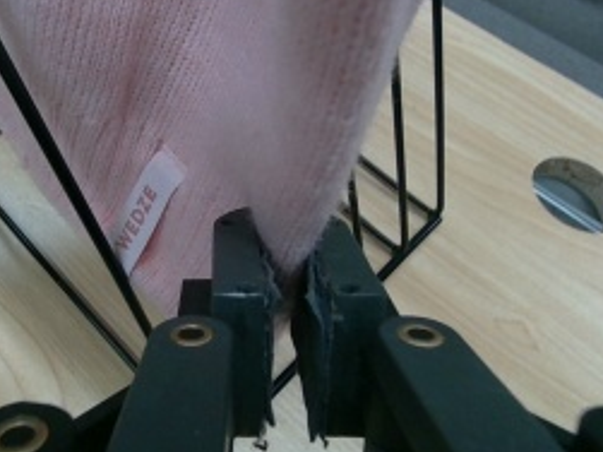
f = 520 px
Less than 30 in from the camera: is that where pixel (x=460, y=92) is? Reply YES or NO.
=> YES
Less than 2.9 in from the camera: is that where the small white label located at (x=150, y=212) is? Reply YES or NO.
=> NO
Less than 18 in from the camera: is that where pixel (x=570, y=258) is? Reply YES or NO.
=> YES
Less than 2 in from the camera: is that where pixel (x=296, y=227) is? Reply YES or NO.
=> NO
Less than 20 in from the camera: is that where pixel (x=424, y=66) is? Reply YES or NO.
=> YES
Less than 2 in from the camera: is that where pixel (x=97, y=54) is? Reply YES or NO.
=> NO
